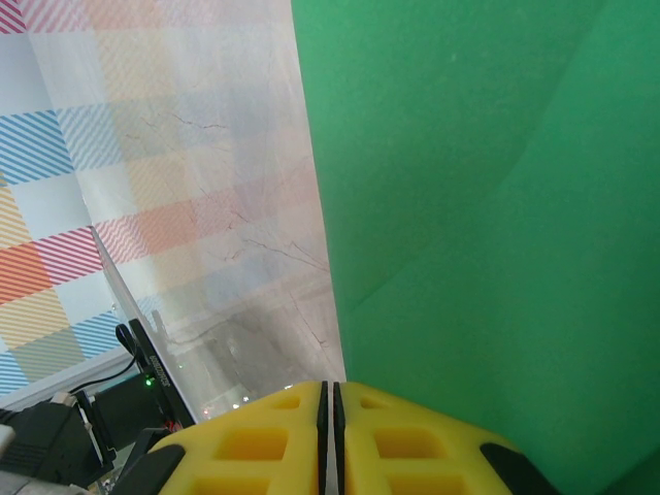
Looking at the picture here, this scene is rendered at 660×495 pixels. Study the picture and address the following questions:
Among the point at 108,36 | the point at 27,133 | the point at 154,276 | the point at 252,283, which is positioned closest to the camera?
the point at 252,283

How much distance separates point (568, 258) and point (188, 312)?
21.7cm

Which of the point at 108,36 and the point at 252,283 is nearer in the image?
the point at 252,283

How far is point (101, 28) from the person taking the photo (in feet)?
0.592

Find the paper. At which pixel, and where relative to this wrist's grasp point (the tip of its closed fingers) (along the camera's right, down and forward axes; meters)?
[486, 207], offset (0.020, -0.040, -0.040)

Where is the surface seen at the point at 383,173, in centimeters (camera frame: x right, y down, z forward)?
(0.9, -1.2, 6.5)

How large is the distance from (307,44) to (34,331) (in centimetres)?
74.5

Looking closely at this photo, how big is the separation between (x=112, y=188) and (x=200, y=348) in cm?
15.2

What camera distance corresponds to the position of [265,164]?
0.323 feet

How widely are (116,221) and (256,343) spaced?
262 mm

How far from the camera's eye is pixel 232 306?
0.519ft

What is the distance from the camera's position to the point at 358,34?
60mm

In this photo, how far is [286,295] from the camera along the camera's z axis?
0.376ft

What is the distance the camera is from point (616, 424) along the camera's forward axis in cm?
4.8

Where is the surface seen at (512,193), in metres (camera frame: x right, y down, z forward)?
(0.023, -0.007, 0.049)

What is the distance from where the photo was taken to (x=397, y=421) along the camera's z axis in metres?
0.070

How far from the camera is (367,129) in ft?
0.213

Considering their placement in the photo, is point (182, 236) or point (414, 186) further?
point (182, 236)
